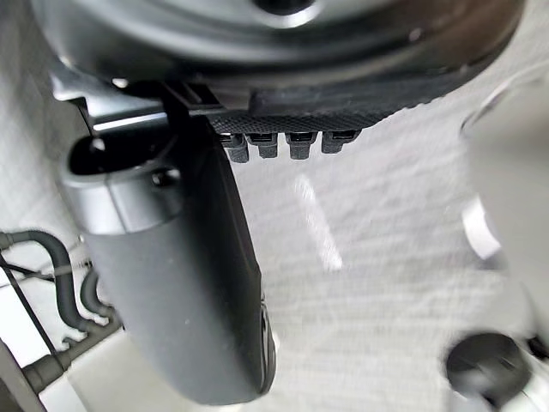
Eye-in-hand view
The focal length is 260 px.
distance camera to the spot at x=279, y=374 (mm) ... 1024
far object the spot at x=429, y=296 vs the spot at x=210, y=390 ... spot at x=429, y=296
Euclidean distance the spot at x=425, y=367 to the spot at x=429, y=296 (mm) ... 223
